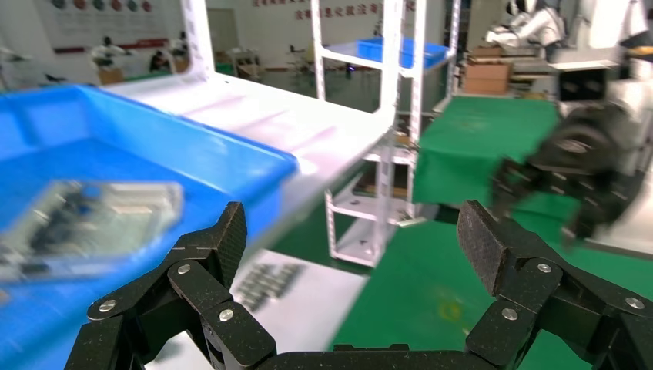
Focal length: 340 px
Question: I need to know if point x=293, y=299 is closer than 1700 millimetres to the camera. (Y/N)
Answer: Y.

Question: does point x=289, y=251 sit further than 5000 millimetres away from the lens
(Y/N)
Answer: N.

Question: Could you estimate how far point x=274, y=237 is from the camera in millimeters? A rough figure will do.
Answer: 336

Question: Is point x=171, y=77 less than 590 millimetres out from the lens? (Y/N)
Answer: N.

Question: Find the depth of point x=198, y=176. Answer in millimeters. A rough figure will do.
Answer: 405

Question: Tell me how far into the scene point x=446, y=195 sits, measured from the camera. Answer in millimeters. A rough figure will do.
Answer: 1406

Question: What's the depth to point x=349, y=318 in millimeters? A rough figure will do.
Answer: 571

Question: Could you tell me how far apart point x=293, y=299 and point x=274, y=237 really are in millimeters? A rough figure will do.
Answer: 501

